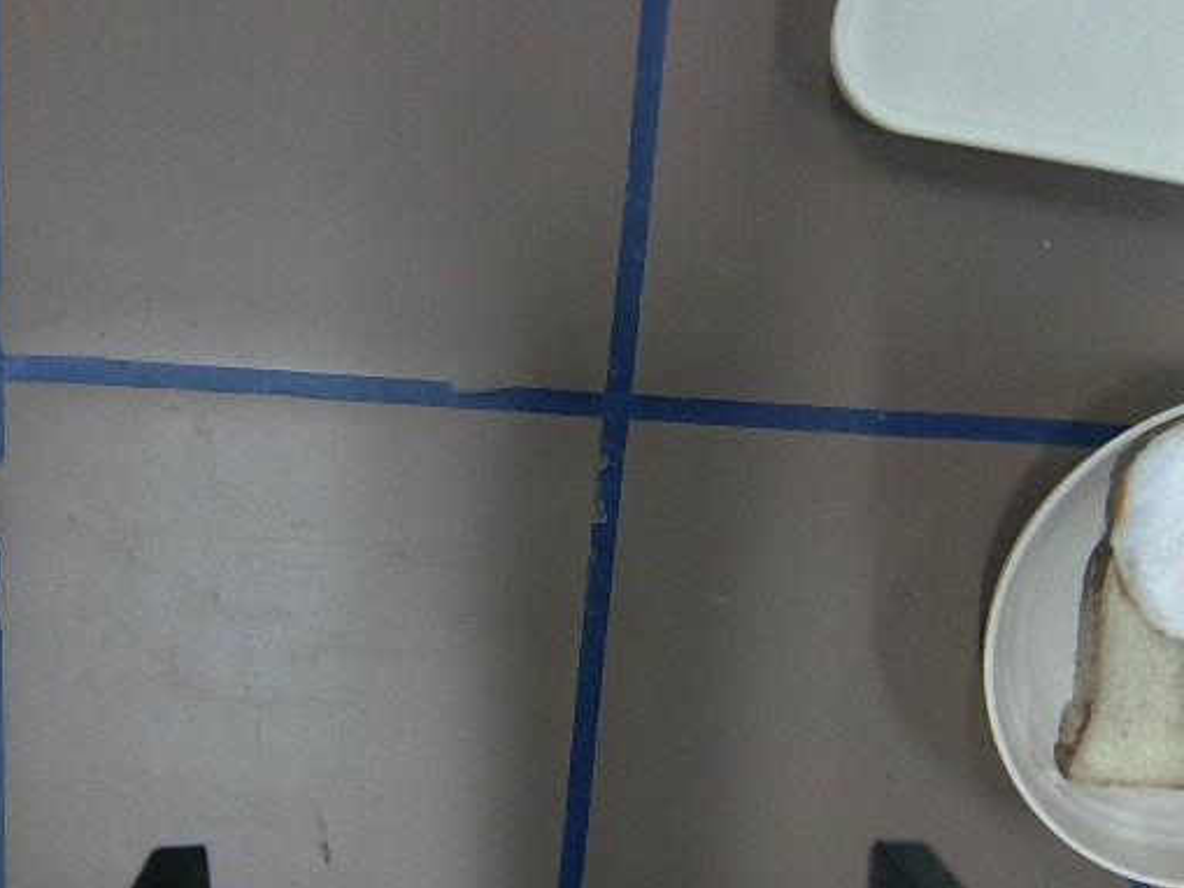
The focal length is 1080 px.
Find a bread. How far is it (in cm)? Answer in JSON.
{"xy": [1120, 738], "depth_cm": 41.8}
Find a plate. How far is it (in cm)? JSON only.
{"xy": [1124, 828], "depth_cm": 43.1}
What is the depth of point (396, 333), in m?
0.41
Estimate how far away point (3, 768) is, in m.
0.44
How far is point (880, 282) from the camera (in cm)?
40.5
